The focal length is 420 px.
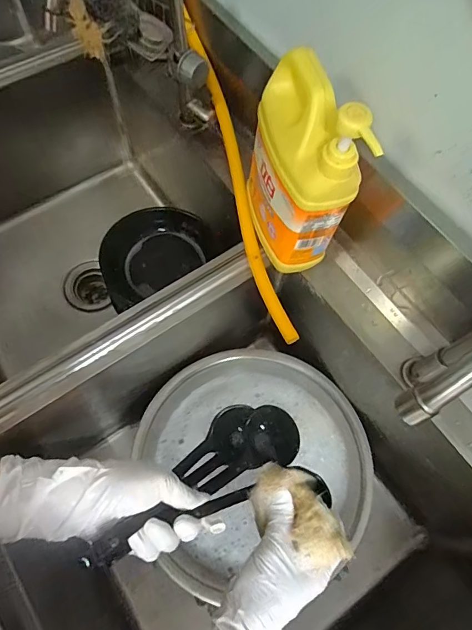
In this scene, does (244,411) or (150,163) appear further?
(150,163)

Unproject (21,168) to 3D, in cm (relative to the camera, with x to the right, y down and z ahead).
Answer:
(-47.5, -32.5, 92.8)

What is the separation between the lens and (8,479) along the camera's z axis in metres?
0.32

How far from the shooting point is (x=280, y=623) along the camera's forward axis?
33.6 centimetres

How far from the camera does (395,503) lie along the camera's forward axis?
2.343ft

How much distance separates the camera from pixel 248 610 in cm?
32.9

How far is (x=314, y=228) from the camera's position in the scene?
1.464 feet

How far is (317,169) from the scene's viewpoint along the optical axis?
0.38 meters

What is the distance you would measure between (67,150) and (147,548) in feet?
2.75

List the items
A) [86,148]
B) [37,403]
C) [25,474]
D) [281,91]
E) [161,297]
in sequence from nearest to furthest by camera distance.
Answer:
[25,474] → [281,91] → [37,403] → [161,297] → [86,148]

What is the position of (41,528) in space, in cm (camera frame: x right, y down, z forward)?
(-15.2, 16.8, 32.9)

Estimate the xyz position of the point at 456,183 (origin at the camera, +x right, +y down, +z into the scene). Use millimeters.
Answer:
(229, -136, 435)

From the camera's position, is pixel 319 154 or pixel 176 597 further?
pixel 176 597

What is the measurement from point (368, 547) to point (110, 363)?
1.735ft

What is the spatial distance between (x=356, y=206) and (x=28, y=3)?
1.03 m

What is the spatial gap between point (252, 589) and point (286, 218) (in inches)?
13.37

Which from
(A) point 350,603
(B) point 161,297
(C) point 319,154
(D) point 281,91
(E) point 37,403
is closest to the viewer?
(C) point 319,154

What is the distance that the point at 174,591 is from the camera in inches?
25.43

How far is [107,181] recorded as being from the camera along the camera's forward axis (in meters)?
0.93

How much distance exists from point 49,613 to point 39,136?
2.747ft

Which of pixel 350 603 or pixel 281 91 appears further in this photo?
pixel 350 603

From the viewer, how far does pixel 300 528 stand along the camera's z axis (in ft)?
1.20

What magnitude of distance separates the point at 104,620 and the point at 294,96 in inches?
26.80
